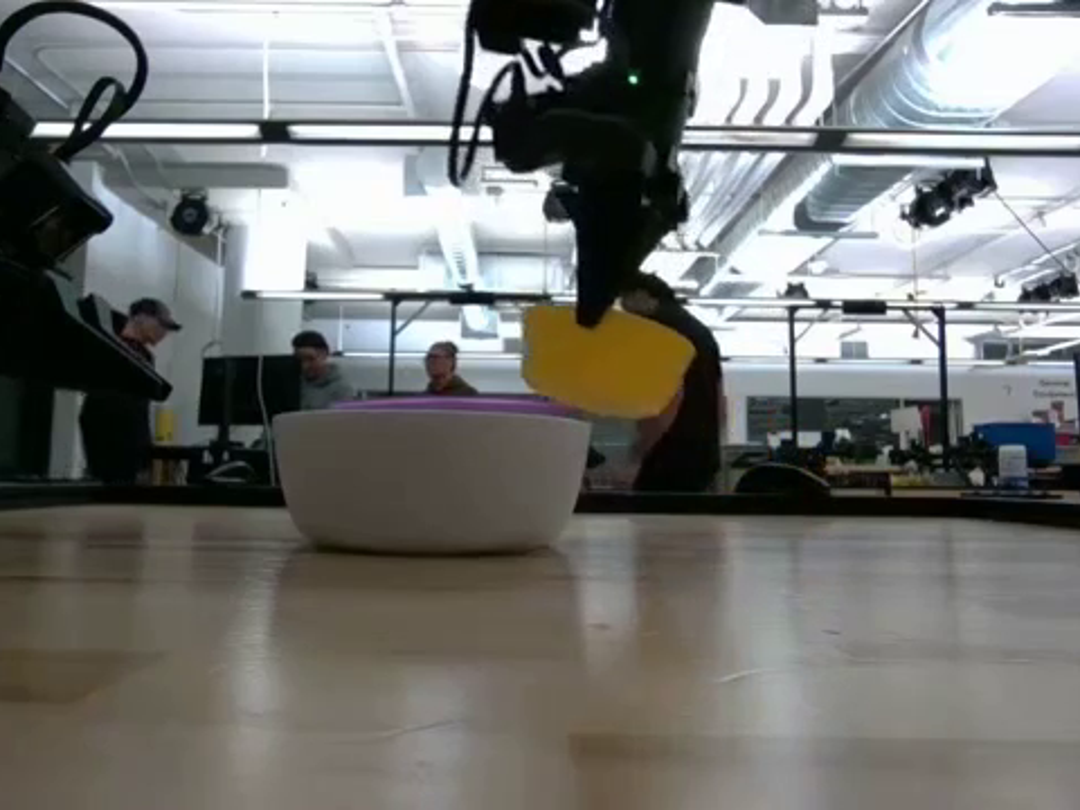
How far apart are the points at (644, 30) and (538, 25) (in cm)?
6.3
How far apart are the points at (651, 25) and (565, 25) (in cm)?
5.0
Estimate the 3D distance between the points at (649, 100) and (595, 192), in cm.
5.8
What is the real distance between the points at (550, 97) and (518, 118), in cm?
2.2
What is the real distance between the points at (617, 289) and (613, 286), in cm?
1.3
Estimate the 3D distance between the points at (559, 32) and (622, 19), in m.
0.038
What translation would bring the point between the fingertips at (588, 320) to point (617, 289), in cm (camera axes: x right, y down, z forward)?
1.7, -1.8, -0.5
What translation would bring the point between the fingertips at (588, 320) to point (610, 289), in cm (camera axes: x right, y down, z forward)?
1.2, -1.7, -1.6
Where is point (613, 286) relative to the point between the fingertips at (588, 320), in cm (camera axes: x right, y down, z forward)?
1.3, -1.8, -1.7
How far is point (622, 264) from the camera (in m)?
0.421
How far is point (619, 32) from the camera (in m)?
0.404
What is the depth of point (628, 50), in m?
0.401
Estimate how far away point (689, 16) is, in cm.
40.0
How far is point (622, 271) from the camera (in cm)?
42.3
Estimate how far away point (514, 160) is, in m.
0.455
